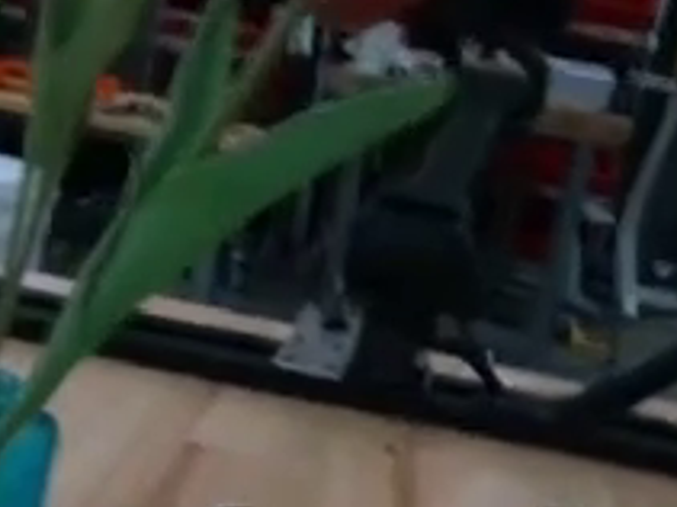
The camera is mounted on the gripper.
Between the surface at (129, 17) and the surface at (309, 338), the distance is 50.7 cm.
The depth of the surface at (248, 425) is 69.5 cm.
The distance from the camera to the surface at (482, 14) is 55.6 cm.
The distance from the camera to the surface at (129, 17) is 34.4 cm.
